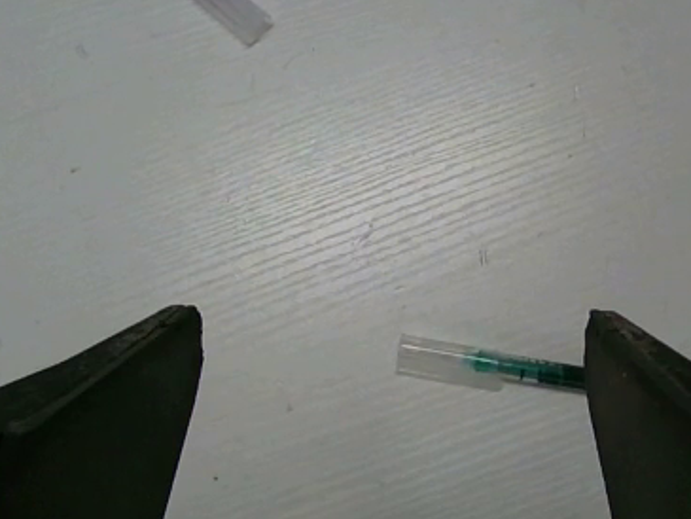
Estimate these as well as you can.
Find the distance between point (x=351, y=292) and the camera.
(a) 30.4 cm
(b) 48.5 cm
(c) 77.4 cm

(a)

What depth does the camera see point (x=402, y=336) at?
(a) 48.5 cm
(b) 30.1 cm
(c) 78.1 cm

(b)

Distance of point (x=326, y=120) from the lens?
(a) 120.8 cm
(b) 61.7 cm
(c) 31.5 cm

(c)

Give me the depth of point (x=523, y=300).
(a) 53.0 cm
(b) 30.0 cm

(b)

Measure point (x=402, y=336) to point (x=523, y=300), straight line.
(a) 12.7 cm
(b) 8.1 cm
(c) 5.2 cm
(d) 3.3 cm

(c)

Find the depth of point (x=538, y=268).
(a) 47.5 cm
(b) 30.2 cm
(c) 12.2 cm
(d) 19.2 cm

(b)

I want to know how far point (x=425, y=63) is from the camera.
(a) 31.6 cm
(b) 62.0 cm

(a)

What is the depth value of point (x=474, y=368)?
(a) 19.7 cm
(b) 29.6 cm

(b)

